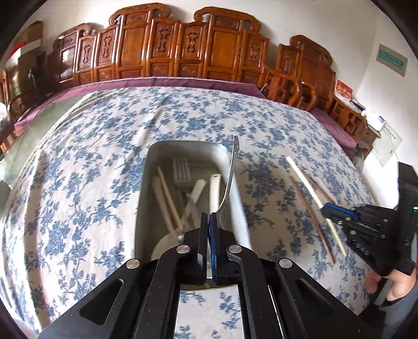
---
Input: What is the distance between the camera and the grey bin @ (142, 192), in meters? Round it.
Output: Seen from the camera, the grey bin @ (142, 192) lies at a depth of 0.19 m.
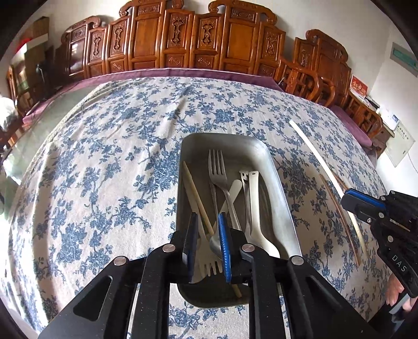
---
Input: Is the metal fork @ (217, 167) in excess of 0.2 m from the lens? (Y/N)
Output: Y
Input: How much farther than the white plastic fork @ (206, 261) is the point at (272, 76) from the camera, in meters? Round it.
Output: Seen from the camera, the point at (272, 76) lies further off than the white plastic fork @ (206, 261) by about 0.86 m.
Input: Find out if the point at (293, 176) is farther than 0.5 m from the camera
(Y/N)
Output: N
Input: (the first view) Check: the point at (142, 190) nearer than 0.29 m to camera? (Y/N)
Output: Y
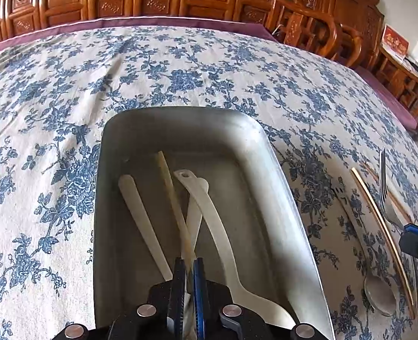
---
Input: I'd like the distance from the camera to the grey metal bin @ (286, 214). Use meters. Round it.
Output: In this image, the depth of the grey metal bin @ (286, 214) is roughly 0.15 m.
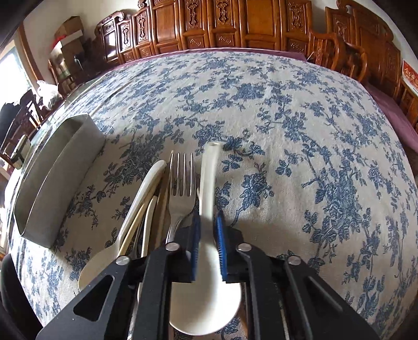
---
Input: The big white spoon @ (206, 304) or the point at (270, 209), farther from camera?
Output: From the camera's viewpoint, the farther of the big white spoon @ (206, 304) and the point at (270, 209) is the point at (270, 209).
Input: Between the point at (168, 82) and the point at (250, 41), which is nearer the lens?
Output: Of the point at (250, 41) and the point at (168, 82), the one in front from the camera's view is the point at (168, 82).
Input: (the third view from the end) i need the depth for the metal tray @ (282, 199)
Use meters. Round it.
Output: The z-distance from the camera to the metal tray @ (282, 199) is 0.17 m.
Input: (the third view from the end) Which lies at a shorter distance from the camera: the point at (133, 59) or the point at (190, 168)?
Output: Comparing the point at (133, 59) and the point at (190, 168), the smaller distance from the camera belongs to the point at (190, 168).
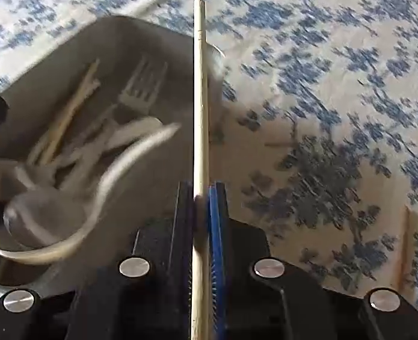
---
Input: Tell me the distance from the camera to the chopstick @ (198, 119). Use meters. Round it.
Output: The chopstick @ (198, 119) has a depth from the camera of 0.14 m.
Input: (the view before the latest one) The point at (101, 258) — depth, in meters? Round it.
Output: The photo places the point at (101, 258) at a depth of 0.11 m.
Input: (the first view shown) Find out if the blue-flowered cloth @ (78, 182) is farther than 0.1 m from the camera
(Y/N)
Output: Y
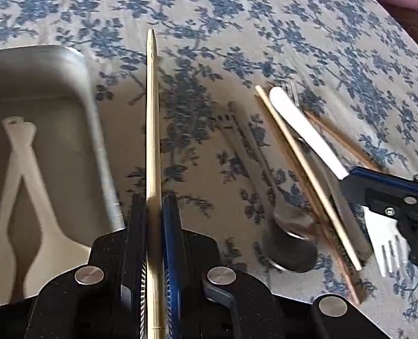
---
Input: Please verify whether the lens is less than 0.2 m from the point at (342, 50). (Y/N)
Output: N
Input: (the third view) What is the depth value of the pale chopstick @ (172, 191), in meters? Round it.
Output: The range from the camera to the pale chopstick @ (172, 191) is 0.18 m.
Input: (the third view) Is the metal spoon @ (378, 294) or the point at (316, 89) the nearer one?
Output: In the depth comparison of the metal spoon @ (378, 294) and the point at (316, 89), the closer one is the metal spoon @ (378, 294).
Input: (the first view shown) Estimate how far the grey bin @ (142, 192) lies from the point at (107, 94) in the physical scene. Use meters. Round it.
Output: Going straight from the point at (107, 94) to the grey bin @ (142, 192) covers 0.54 m.
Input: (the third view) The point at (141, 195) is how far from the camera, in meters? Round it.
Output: By my estimate, the point at (141, 195) is 0.18 m from the camera.
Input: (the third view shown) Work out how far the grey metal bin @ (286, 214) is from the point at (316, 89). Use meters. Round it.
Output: The distance of the grey metal bin @ (286, 214) from the point at (316, 89) is about 0.35 m.
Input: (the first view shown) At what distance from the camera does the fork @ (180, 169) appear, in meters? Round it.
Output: The distance between the lens and the fork @ (180, 169) is 0.27 m.
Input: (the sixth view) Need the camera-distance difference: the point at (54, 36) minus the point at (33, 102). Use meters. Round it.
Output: Along the optical axis, the point at (54, 36) lies beyond the point at (33, 102) by 0.06 m.
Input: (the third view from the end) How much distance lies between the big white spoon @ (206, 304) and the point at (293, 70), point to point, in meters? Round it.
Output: The 3D distance between the big white spoon @ (206, 304) and the point at (293, 70) comes to 0.44 m.
